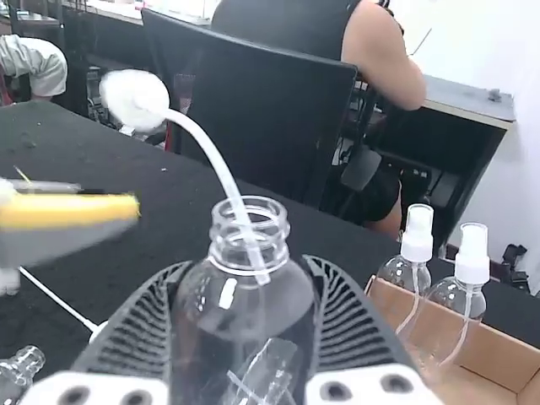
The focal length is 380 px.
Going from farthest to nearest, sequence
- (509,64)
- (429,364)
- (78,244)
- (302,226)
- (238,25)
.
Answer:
(509,64) → (238,25) → (302,226) → (429,364) → (78,244)

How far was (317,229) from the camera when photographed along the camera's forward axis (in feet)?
1.729

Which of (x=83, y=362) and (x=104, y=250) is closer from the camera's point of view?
(x=83, y=362)

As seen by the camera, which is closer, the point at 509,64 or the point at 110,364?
the point at 110,364

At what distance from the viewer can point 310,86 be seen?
783 millimetres

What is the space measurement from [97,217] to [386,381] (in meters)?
0.136

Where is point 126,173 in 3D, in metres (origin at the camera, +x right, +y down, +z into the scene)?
(-0.214, -0.041, 0.597)

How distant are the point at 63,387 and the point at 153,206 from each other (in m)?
0.474

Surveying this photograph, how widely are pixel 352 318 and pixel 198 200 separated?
47.9cm

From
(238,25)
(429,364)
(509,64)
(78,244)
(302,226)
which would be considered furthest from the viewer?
(509,64)

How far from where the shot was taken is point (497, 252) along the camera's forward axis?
1643mm

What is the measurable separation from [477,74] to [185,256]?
1.523 m

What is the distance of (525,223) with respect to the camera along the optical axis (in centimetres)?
151.1

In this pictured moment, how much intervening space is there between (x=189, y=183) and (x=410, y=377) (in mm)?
540

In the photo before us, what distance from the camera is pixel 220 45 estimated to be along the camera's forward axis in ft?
2.674

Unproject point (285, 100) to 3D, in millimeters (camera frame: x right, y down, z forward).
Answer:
(44, -211, 819)

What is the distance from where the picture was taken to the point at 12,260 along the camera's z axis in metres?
0.152

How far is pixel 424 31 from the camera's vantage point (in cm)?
153.7

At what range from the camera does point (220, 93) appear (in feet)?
2.870

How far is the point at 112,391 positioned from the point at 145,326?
0.023 metres

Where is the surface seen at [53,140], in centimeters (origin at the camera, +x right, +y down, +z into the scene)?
(-35.9, -10.0, 65.6)

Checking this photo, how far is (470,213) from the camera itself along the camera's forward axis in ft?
5.711

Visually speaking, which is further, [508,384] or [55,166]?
[55,166]
